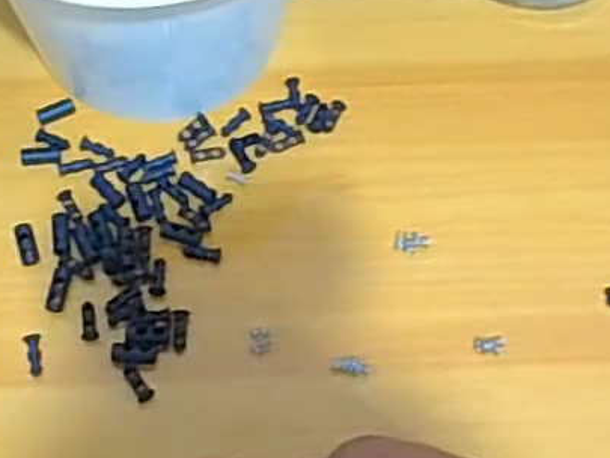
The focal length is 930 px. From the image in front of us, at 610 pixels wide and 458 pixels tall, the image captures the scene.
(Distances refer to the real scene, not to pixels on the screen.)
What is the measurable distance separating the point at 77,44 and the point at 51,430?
16.1 centimetres

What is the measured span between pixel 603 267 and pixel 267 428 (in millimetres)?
162

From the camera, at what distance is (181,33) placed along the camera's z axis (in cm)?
38.6

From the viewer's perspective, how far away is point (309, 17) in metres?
0.463

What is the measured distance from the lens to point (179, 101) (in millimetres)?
431

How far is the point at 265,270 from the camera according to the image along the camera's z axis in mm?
405

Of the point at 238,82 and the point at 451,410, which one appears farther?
the point at 238,82

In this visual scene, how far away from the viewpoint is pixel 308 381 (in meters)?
0.385

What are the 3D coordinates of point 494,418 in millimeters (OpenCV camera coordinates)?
(75, 74, 383)

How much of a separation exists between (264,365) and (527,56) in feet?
0.664

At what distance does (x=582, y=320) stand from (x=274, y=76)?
17.8cm

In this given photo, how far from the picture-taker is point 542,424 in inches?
15.03

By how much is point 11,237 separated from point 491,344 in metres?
0.209

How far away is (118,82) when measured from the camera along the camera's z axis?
0.420 metres

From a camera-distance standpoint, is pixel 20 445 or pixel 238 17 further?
pixel 238 17

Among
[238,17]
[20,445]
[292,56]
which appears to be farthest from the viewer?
[292,56]

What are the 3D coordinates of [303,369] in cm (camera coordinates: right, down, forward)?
(-0.1, 5.7, 38.7)

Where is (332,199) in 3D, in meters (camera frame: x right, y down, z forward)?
(0.012, -0.014, 0.423)

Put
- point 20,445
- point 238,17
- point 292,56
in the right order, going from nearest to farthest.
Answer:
point 20,445
point 238,17
point 292,56

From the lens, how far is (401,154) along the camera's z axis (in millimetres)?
434

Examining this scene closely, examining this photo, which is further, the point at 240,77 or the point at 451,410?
the point at 240,77

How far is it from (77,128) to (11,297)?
0.088 metres

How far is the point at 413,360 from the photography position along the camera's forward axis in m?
0.391
